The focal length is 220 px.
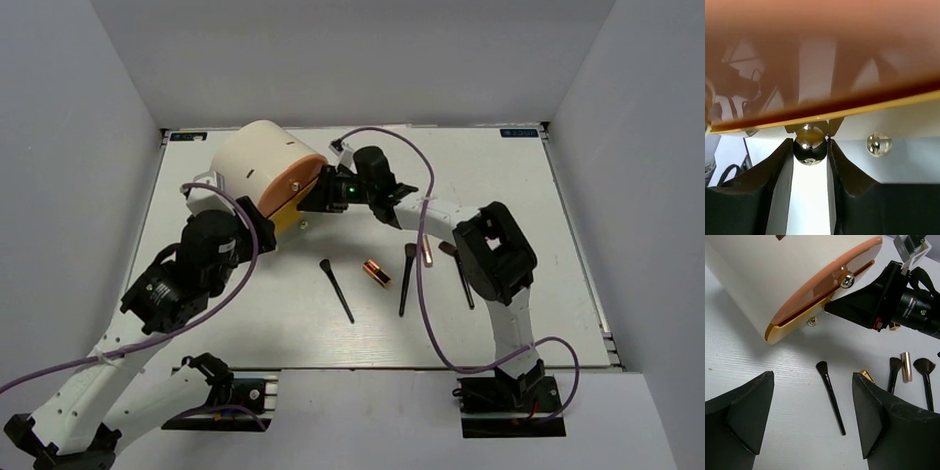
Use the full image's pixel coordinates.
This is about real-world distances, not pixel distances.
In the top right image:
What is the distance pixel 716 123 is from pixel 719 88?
0.213ft

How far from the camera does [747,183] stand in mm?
76

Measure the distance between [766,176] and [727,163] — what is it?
25.11 inches

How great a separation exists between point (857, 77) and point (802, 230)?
1.153ft

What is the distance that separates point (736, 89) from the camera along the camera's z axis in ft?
0.269

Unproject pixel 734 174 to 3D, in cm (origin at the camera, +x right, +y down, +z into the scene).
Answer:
(-21.7, 14.0, 53.6)

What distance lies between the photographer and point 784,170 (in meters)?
0.101

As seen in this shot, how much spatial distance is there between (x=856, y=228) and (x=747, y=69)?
0.054 meters

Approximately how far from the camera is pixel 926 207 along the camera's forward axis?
0.032 m

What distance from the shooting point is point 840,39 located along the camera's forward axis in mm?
50

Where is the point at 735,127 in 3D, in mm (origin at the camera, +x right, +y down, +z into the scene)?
(-54, 6, 135)

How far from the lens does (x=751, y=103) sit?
0.096 metres

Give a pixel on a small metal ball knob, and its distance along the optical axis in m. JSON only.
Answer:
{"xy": [809, 152], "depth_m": 0.135}

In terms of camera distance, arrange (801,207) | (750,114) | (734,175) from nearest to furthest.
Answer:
(750,114), (801,207), (734,175)

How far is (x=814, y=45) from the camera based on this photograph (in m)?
0.053

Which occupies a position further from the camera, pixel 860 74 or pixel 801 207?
pixel 801 207

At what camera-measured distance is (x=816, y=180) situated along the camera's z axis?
13.40 inches
